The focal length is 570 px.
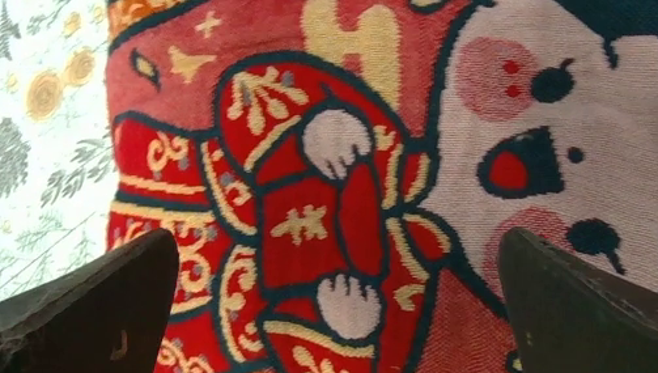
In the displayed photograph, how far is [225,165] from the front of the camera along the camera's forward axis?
0.21 metres

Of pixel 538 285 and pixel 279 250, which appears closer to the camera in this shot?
pixel 538 285

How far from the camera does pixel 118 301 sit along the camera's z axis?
0.11 meters

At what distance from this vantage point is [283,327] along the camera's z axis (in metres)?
0.20

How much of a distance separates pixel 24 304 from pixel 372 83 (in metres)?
0.12

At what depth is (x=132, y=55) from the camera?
0.763ft

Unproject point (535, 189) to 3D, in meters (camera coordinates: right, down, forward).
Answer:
(0.060, 0.001, 0.163)

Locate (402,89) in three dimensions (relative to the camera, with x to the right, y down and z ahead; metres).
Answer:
(0.024, -0.031, 0.181)

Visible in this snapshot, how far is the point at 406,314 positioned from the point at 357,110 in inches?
2.65

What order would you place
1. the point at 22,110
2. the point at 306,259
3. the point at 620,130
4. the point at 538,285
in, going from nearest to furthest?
the point at 538,285 → the point at 620,130 → the point at 306,259 → the point at 22,110

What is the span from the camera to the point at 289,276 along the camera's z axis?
19.6cm

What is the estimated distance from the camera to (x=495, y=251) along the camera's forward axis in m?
0.17

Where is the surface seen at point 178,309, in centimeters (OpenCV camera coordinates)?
(-5.6, 4.6, 21.5)

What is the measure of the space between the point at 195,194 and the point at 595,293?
0.505 ft

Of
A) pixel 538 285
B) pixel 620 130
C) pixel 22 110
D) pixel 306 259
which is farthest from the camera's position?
pixel 22 110

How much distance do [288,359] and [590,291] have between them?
12.2 centimetres

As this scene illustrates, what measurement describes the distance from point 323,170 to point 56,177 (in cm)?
29.0

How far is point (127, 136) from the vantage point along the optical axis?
247mm

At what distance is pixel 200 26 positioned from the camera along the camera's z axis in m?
0.21

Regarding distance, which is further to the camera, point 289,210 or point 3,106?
point 3,106

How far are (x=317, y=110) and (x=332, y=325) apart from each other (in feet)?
0.23

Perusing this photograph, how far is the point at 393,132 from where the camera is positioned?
18.1cm

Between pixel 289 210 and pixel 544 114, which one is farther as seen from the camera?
pixel 289 210
